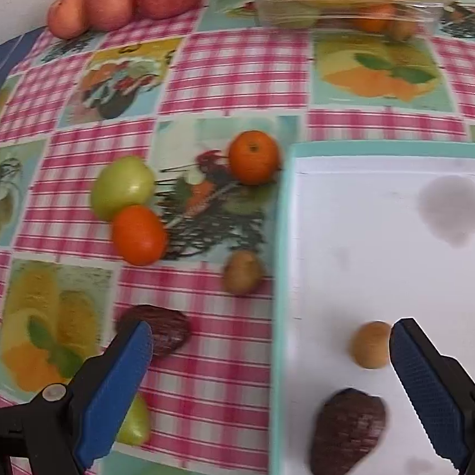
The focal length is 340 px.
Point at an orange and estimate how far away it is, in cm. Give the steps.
Location: (138, 231)
Endpoints: (124, 207), (152, 262)
Size in the image = sqrt((152 - 124)^2 + (262 - 207)^2) = 62 px
Real size: about 3.8 cm
Depth = focal length * real size / size in the image = 340 * 3.8 / 62 = 20.8 cm
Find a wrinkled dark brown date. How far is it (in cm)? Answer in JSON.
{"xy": [352, 419], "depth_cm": 14.3}
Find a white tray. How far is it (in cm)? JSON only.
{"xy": [361, 253], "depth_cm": 20.5}
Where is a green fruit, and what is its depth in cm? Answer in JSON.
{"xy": [126, 181], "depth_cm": 21.0}
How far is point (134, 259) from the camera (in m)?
0.200
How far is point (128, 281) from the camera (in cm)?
22.0
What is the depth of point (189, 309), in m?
0.208
